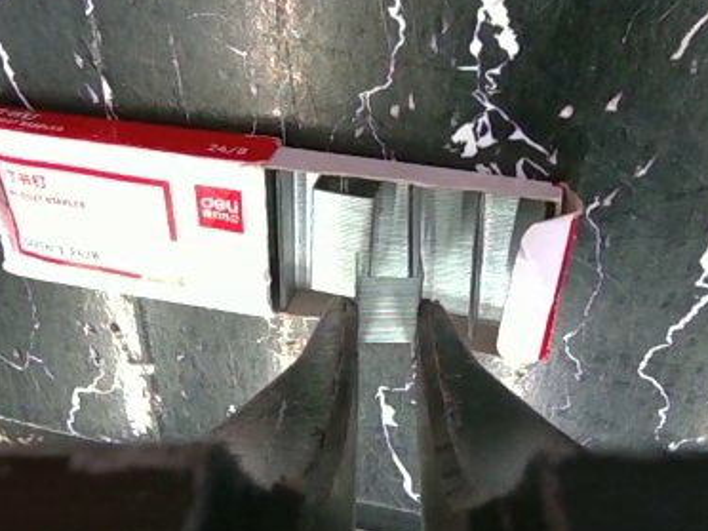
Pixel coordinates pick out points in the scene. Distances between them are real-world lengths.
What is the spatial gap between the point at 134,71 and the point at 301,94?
35mm

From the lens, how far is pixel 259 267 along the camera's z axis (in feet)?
0.514

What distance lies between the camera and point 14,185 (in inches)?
6.39

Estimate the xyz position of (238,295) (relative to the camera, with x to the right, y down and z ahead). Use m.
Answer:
(-0.025, 0.006, 0.163)

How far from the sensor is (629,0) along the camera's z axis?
0.384 ft

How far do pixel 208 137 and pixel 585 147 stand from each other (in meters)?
0.073

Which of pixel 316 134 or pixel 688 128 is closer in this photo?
pixel 688 128

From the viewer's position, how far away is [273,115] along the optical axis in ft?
0.483

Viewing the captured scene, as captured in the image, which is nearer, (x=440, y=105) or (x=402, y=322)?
(x=440, y=105)

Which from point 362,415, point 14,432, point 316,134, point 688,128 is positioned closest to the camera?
point 688,128

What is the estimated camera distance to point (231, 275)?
0.525 ft

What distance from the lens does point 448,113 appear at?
0.451 feet

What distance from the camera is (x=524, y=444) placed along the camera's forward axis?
0.080 metres

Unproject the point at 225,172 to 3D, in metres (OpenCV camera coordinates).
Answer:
(-0.025, -0.018, 0.145)

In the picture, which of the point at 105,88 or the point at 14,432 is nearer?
the point at 105,88

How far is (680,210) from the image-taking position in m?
0.137

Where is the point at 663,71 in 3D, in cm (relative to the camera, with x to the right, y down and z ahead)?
(5.3, -3.3, 12.2)

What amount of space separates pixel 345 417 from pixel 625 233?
0.077 metres

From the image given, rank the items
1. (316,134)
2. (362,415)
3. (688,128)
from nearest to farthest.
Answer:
(688,128) < (316,134) < (362,415)

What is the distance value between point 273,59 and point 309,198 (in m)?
0.028

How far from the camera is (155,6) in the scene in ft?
0.459

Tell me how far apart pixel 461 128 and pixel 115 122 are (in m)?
0.071

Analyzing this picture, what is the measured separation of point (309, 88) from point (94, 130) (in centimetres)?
4.6
